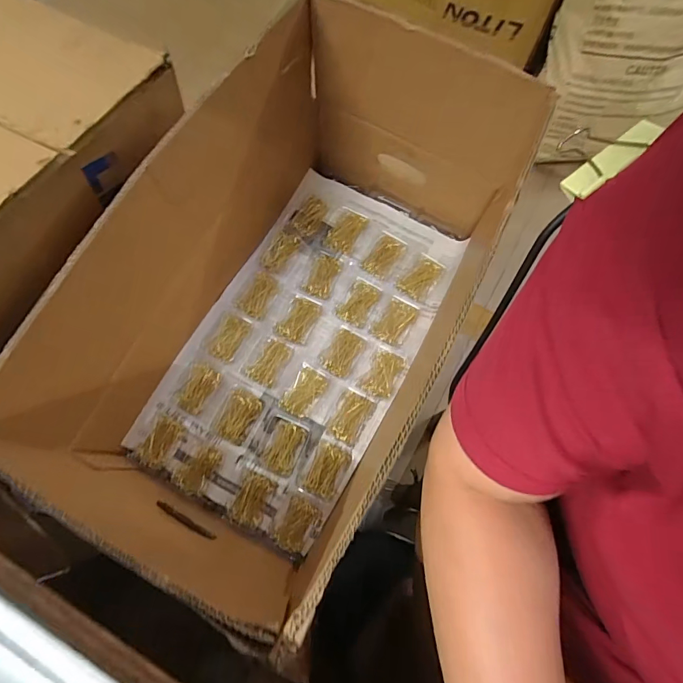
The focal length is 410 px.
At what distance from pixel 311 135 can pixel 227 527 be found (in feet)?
2.076

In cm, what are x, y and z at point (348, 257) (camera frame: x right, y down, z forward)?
(1.1, -14.1, 70.3)

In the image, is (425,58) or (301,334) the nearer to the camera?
(425,58)

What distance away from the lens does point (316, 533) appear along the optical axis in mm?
588

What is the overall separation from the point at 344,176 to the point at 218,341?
0.381m

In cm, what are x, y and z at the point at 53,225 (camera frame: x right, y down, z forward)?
(-34.5, -13.9, 49.6)

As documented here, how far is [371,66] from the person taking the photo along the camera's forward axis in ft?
1.807

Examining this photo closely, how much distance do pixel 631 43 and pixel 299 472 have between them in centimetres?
127.8

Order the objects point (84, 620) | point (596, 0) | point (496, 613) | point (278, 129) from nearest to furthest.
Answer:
point (496, 613)
point (84, 620)
point (278, 129)
point (596, 0)

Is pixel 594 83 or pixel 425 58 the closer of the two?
pixel 425 58

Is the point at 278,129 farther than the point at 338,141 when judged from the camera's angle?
No

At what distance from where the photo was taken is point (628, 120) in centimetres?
114.4

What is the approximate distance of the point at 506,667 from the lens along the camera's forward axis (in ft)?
0.709

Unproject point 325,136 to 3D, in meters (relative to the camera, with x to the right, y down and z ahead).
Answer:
(-0.027, -0.350, 0.716)

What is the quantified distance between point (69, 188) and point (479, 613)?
59.0cm

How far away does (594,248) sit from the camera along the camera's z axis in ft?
0.588

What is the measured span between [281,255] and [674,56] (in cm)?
114.1

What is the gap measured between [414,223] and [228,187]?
317 millimetres

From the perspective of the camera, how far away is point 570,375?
177mm

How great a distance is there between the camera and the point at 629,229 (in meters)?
0.172

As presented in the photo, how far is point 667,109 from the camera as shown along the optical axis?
111.2 centimetres

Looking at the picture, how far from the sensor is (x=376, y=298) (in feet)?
2.204

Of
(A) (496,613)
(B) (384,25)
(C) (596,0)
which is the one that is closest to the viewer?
(A) (496,613)
